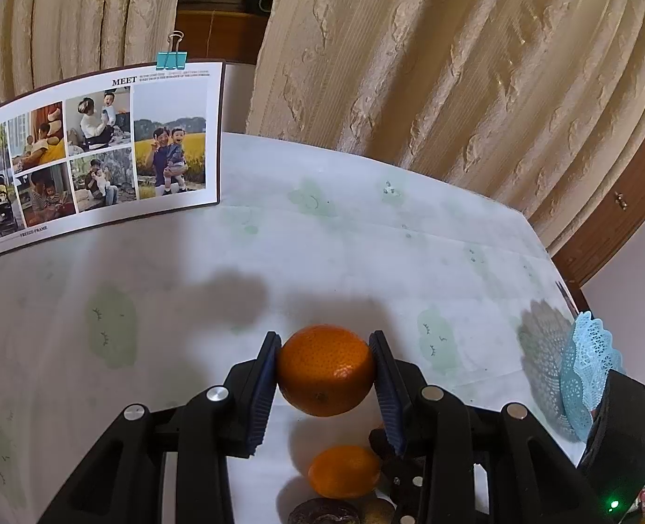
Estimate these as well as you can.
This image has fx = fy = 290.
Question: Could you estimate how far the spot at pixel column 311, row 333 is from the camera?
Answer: 4.2 inches

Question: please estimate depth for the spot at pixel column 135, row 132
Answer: 7.5 inches

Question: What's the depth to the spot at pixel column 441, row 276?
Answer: 11.9 inches

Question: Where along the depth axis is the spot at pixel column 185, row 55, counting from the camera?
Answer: 6.9 inches

